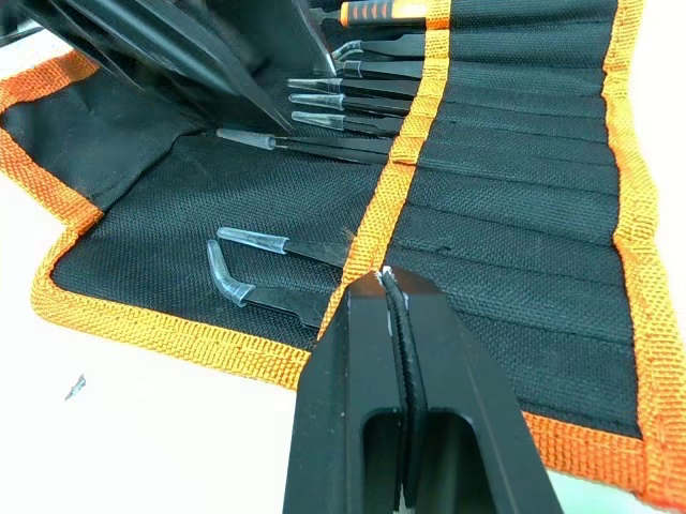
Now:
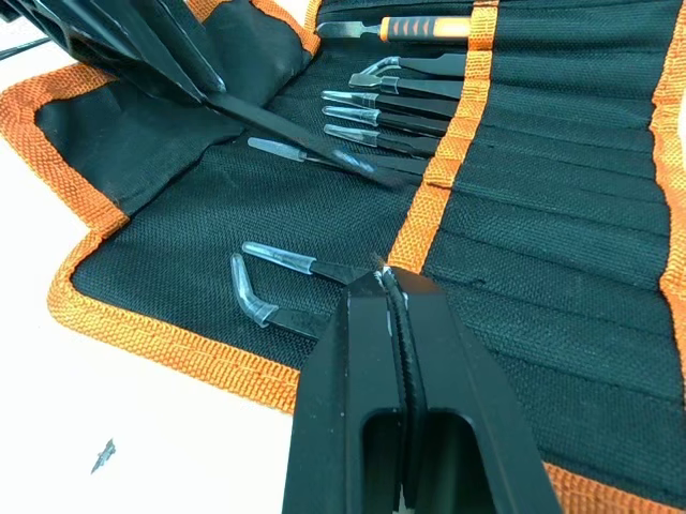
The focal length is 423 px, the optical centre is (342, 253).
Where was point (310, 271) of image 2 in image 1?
[284, 250]
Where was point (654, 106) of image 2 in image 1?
[605, 73]
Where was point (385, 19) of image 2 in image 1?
[344, 4]
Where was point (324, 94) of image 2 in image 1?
[289, 82]
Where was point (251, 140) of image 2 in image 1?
[219, 131]
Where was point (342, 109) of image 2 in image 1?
[308, 96]
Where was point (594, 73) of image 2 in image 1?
[547, 45]
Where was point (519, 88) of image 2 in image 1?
[477, 64]
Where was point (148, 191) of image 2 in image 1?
[121, 186]
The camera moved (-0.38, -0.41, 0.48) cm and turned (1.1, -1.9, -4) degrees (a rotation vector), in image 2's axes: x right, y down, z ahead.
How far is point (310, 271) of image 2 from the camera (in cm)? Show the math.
In image 1: (284, 250)
Lens distortion: small
With the camera's turn undone = (284, 250) rotated by (-1.1, 1.9, 4) degrees = (298, 255)
Shift in y = 255 - 271 = -16 px
Pixels from centre = 255 - 253 = 2 px
Depth = (focal length * move down - pixels from centre * move ahead) / shift = (423 * (-0.41) - 2 * 0.48) / (-16) = (-173.43 - 0.96) / (-16) = -174.39 / (-16) = 10.9 cm
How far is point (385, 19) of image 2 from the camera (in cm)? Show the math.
In image 1: (344, 4)
Lens distortion: small
With the camera's turn undone = (344, 4) rotated by (-1.1, 1.9, 4) degrees = (375, 16)
Shift in x = 375 - 385 = -10 px
Pixels from centre = 375 - 342 = 33 px
Depth = (focal length * move right - pixels from centre * move ahead) / shift = (423 * (-0.38) - 33 * 0.48) / (-10) = (-160.74 - 15.84) / (-10) = -176.58 / (-10) = 17.7 cm
